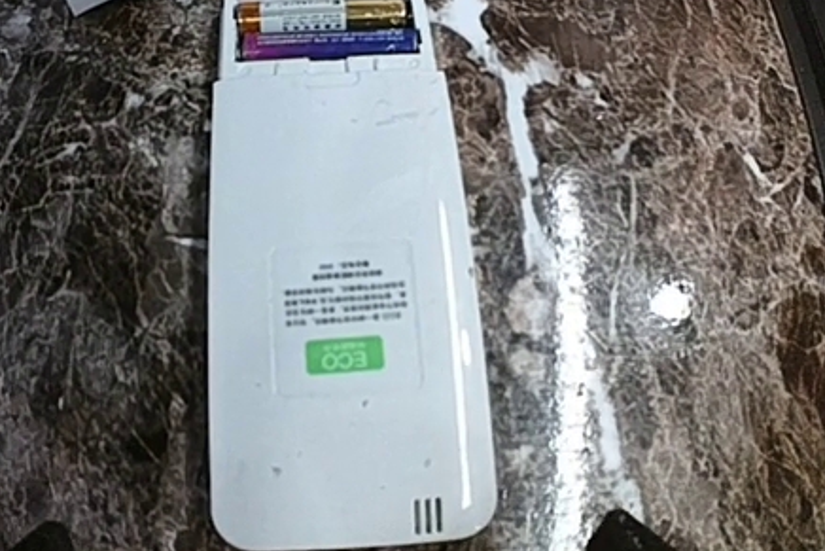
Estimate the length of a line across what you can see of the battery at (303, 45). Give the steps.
Real span: about 4.3 cm
Edge pixels: (242, 47), (418, 42)
Span in the image = sqrt((418 - 242)^2 + (47 - 42)^2) = 176 px
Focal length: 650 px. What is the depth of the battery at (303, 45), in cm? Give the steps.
Distance = focal length * real span / span in the image = 650 * 4.3 / 176 = 15.9 cm
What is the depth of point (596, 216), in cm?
15.1
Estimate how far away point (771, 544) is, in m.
0.12
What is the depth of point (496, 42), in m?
0.17
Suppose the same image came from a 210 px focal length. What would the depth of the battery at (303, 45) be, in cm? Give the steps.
Distance = focal length * real span / span in the image = 210 * 4.3 / 176 = 5.1 cm
